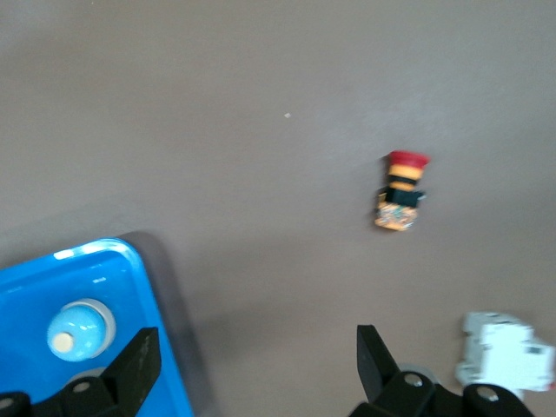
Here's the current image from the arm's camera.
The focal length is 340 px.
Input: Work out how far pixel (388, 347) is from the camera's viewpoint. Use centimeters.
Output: Around 36.4 centimeters.
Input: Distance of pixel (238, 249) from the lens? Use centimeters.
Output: Around 36.8 centimeters.
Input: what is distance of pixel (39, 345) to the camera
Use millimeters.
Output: Around 382 millimeters.
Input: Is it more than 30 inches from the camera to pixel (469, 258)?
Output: No.
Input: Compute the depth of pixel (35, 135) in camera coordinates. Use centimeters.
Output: Around 37.4 centimeters.
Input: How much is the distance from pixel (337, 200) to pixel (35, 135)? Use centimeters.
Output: Around 34.5 centimeters.
